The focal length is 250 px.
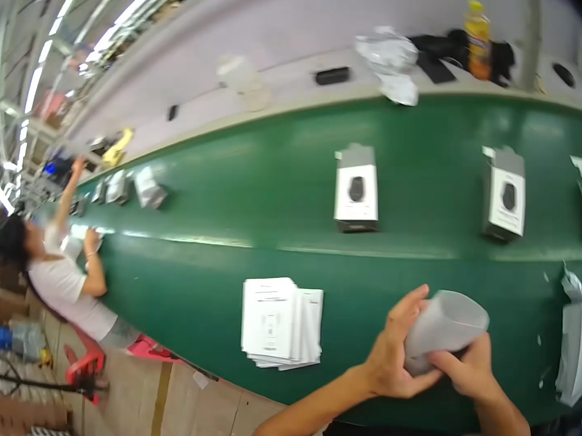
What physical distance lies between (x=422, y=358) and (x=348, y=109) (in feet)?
1.86

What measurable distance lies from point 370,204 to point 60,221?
1.72 metres

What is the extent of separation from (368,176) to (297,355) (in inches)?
13.19

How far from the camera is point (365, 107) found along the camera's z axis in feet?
1.86

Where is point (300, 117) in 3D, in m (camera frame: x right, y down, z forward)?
(0.033, -0.285, 0.672)

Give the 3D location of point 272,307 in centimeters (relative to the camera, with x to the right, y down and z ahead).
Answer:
(-2.9, 15.1, 40.6)

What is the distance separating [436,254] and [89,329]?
1.35 meters

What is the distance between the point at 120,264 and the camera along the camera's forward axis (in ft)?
2.53

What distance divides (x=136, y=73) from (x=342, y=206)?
1.17 metres

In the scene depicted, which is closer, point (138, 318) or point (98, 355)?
point (138, 318)

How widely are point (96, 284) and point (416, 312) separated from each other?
39.28 inches

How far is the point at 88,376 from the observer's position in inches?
54.16

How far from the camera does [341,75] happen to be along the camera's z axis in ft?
2.04

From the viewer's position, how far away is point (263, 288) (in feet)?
1.41

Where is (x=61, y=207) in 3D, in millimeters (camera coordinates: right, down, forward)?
(-1377, -84, 1046)

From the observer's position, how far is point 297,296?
0.40 m

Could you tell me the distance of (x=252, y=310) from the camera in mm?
419

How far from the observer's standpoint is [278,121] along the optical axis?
2.339 ft

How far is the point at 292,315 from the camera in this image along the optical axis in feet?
1.25
